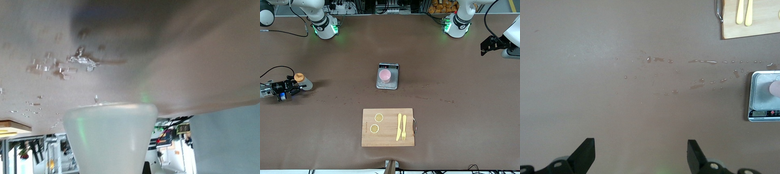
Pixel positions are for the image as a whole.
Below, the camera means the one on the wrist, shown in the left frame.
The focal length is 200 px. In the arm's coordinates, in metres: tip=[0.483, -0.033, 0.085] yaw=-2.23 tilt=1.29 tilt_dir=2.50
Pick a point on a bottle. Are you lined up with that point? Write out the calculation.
Bottle: at (110, 149)
Going straight down, the gripper lands at: (108, 66)
Error right in the image ≈ 0.001 m
Error up in the image ≈ 0.043 m (measured in the arm's xy plane; from this camera angle, the point appears below the landing spot)
Image right, in the arm's axes = (cos(yaw), sin(yaw)) = (cos(-2.23), sin(-2.23)) = (-0.612, -0.790)
Image up, in the arm's axes = (-sin(yaw), cos(yaw)) = (0.790, -0.612)
Move = error right * image right + error up * image up = 0.001 * (-0.612, -0.790) + 0.043 * (0.790, -0.612) = (0.033, -0.027) m
New position = tip + move = (0.483, -0.033) + (0.033, -0.027) = (0.516, -0.060) m
Length of the move = sqrt(0.033^2 + (-0.027)^2) = 0.043 m
Lined up (within 0.02 m)? 0.043 >= 0.02, so no
